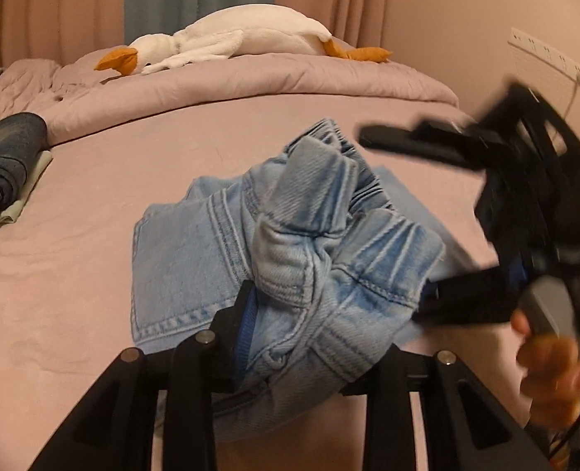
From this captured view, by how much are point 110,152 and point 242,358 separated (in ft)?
1.263

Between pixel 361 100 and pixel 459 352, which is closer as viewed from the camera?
pixel 459 352

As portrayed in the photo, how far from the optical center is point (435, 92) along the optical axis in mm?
620

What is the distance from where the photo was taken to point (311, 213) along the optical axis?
3.67 inches

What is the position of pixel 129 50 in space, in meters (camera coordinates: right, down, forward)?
(-0.428, -0.481, 0.433)

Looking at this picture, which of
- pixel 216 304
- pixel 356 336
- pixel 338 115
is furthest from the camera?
pixel 338 115

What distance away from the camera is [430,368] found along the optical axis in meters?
0.068

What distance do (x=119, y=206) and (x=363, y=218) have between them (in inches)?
9.90

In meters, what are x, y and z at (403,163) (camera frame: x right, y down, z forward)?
(0.167, -0.105, 0.339)

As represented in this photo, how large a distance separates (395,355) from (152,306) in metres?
0.140

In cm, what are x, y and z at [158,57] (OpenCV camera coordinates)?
(-36.8, -48.6, 50.6)

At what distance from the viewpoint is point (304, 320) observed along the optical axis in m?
0.089

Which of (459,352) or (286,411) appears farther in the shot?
(459,352)

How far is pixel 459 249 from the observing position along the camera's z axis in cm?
22.8

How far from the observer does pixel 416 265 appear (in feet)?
0.281

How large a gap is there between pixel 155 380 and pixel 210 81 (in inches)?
19.84

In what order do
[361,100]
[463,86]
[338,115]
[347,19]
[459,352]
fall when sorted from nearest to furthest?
[459,352] → [338,115] → [361,100] → [463,86] → [347,19]

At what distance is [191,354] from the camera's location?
0.070 meters

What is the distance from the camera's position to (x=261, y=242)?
103 mm

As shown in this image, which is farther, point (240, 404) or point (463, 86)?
point (463, 86)

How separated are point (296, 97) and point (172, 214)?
0.433 meters

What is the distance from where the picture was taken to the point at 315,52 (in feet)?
2.004

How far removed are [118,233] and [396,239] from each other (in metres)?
0.235
